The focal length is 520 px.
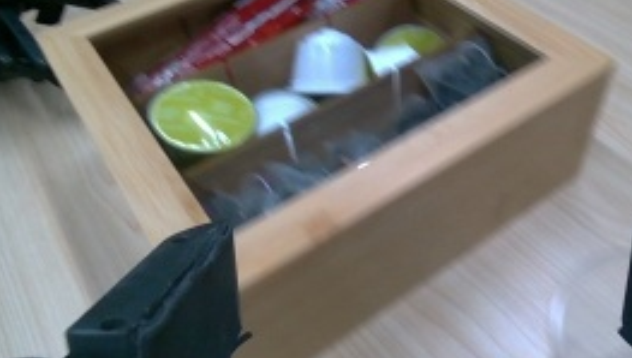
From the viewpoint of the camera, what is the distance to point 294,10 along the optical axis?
0.338 m

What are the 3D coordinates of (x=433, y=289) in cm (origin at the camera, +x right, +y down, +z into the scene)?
(6.3, 5.9, 27.2)

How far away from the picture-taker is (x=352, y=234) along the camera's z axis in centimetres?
21.1

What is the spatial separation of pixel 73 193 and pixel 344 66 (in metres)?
0.198

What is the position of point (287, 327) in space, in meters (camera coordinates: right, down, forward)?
(-0.012, 0.064, 0.226)

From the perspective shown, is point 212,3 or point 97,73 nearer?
point 97,73

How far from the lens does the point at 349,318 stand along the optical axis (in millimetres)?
252

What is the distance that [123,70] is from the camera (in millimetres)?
354

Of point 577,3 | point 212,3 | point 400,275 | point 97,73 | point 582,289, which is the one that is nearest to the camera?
point 582,289

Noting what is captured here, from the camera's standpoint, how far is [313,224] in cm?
20.6

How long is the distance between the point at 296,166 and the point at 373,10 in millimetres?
132

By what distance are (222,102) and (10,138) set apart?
0.207 meters

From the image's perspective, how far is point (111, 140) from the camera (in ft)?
0.859

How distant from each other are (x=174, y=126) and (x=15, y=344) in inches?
5.66

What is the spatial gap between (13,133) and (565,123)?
38.2cm

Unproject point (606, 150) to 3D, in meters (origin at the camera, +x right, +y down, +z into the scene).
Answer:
(0.189, -0.019, 0.319)

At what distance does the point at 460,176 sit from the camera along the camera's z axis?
231mm

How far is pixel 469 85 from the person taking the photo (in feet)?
0.905

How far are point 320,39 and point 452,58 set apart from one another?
7.7 centimetres

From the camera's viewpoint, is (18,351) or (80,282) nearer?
(18,351)

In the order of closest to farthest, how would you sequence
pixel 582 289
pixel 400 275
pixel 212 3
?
1. pixel 582 289
2. pixel 400 275
3. pixel 212 3

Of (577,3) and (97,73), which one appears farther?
(577,3)

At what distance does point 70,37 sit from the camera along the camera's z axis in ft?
1.080
